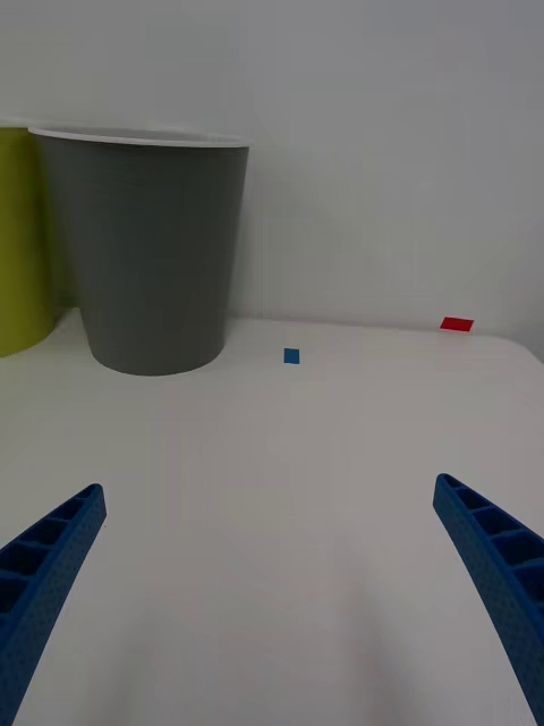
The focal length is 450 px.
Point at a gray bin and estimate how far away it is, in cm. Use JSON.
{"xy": [150, 243], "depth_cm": 39.5}
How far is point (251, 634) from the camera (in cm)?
24.9
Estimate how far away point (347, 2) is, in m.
0.45
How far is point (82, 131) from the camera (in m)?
0.49
